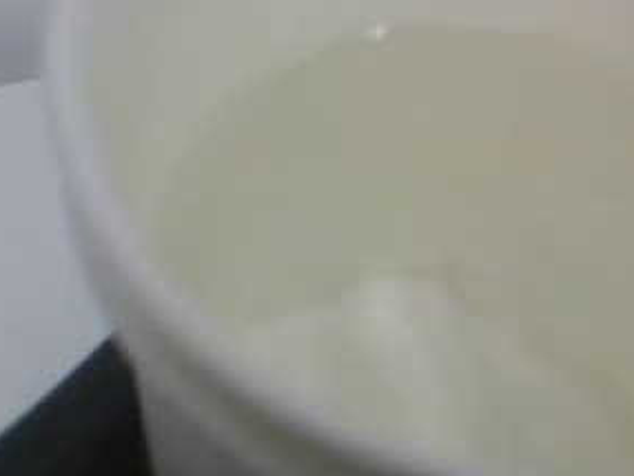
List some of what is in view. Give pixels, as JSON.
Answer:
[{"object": "cup", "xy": [502, 251]}, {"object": "water", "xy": [457, 207]}]

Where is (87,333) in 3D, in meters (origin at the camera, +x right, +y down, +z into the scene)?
(-0.050, 0.020, 0.251)

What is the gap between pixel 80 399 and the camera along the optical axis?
0.309ft

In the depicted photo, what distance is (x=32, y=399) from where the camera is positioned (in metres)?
0.238

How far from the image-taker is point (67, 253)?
0.271 metres

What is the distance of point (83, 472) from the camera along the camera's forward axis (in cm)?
8.4

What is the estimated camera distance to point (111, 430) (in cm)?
9.0

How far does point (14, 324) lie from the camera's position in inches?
10.02

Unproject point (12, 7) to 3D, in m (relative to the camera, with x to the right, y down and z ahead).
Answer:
(-0.090, -0.069, 0.329)

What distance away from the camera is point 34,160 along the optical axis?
0.298m

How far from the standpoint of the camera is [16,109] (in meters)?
0.315
